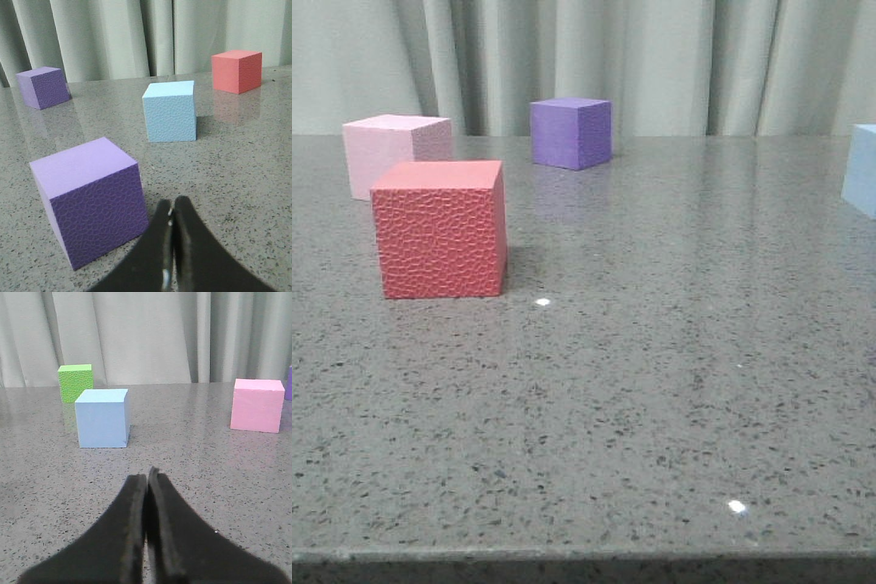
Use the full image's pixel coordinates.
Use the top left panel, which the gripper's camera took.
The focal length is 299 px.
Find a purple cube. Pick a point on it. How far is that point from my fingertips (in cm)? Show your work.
Where the fingertips would meet: at (179, 221), depth ≈ 11.7 cm
Purple cube: at (91, 200), depth ≈ 19.5 cm
Ahead = object depth - fingertip depth = 19.5 - 11.7 = 7.8 cm
Right of the fingertips ≈ -5.5 cm
Down from the fingertips ≈ 0.8 cm
Total distance = sqrt(ahead^2 + right^2 + down^2) = sqrt(7.8^2 + (-5.5)^2 + 0.8^2) = 9.6 cm
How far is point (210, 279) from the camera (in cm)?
6.4
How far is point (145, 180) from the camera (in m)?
0.30
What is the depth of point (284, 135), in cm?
35.7
